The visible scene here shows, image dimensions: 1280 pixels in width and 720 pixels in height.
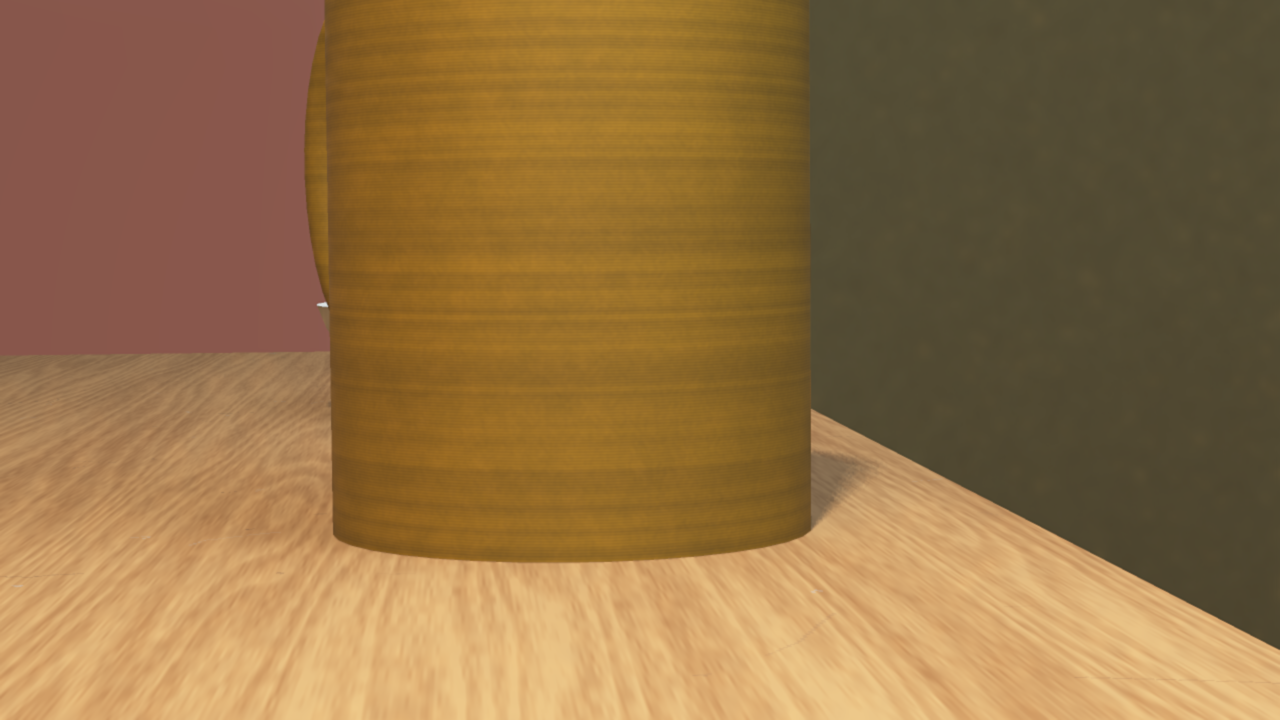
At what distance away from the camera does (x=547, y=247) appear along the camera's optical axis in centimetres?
31.8

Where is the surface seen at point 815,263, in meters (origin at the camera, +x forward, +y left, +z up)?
(4.616, -0.360, 0.198)

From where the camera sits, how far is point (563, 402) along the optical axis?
1.046ft

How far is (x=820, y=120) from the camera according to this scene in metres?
4.586

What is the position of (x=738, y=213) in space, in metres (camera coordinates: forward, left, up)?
(0.327, -0.014, 0.021)

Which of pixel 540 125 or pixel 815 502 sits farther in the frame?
pixel 815 502

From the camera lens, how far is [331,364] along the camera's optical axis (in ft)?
1.142

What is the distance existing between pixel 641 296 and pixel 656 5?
41mm

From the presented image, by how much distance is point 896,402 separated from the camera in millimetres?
4446

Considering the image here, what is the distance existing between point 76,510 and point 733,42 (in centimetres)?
14.4

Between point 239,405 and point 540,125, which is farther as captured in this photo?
point 239,405

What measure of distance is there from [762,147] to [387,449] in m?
0.071

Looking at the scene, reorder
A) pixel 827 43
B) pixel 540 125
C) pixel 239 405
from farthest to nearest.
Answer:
1. pixel 827 43
2. pixel 239 405
3. pixel 540 125

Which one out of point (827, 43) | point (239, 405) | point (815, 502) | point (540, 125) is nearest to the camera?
point (540, 125)

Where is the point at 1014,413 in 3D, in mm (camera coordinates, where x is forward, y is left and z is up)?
(4199, -698, -100)

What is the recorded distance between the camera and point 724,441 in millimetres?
327

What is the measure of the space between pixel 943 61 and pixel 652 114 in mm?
4064

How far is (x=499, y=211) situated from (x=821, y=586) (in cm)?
7.0

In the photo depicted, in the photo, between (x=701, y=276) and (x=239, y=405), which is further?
(x=239, y=405)

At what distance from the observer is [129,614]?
0.919ft

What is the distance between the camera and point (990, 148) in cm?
421.8

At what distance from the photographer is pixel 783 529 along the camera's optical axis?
1.109ft

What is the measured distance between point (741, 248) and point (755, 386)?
0.067ft
